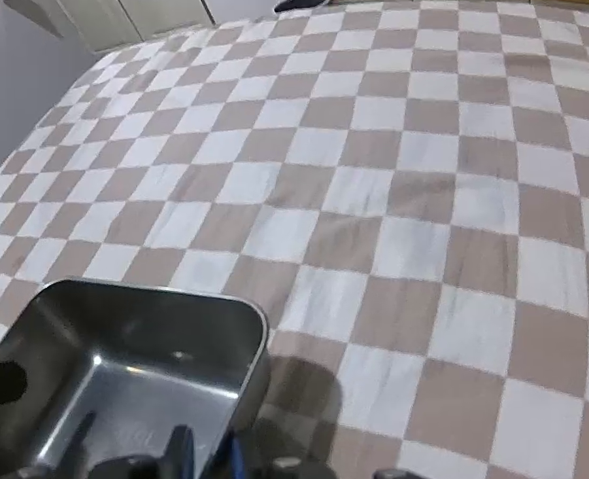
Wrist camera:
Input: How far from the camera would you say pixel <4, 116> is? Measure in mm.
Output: ~877 millimetres.
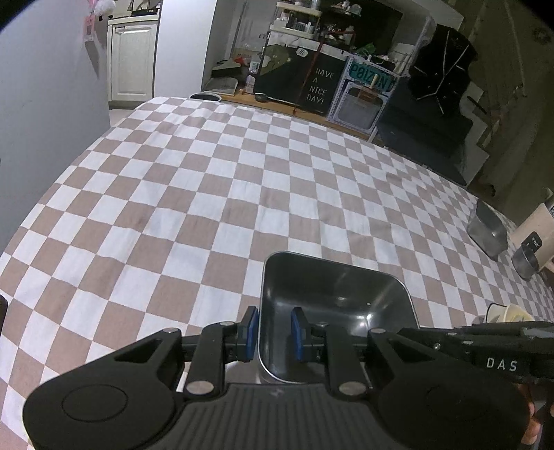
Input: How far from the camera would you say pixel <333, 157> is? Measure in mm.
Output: ~432 millimetres.
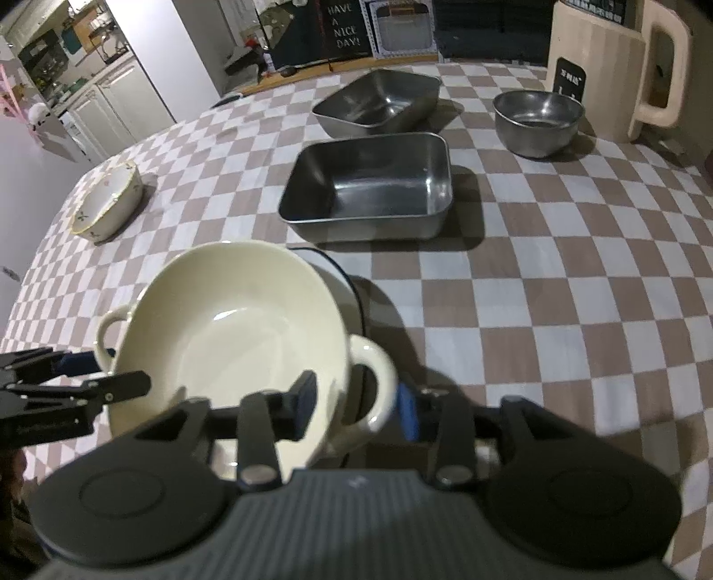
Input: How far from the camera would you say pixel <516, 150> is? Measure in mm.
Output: ~280 millimetres.
